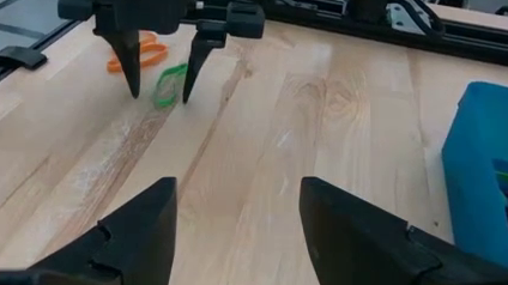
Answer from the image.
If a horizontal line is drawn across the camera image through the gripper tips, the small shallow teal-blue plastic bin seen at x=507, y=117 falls above it.
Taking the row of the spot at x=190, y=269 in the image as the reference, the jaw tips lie above it.
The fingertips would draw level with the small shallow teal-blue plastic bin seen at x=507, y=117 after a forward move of 8.6in.
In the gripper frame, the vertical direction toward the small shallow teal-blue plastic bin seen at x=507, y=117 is down.
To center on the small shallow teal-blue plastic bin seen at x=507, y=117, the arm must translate right.
